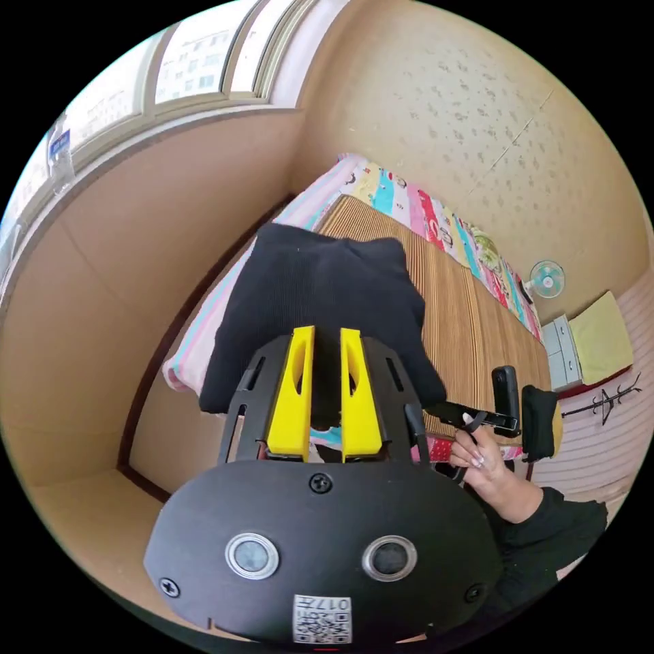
- Give the depth of pixel [466, 220] relative to the camera. A rough figure will do.
- about 127 centimeters
- Give the depth of pixel [461, 203] relative to the camera. A rough figure will do.
- about 117 centimeters
- Give the depth of pixel [275, 483] relative to the camera. A rough figure will do.
- about 4 centimeters
- Give the depth of pixel [396, 234] relative to the camera. A rough figure will do.
- about 72 centimeters
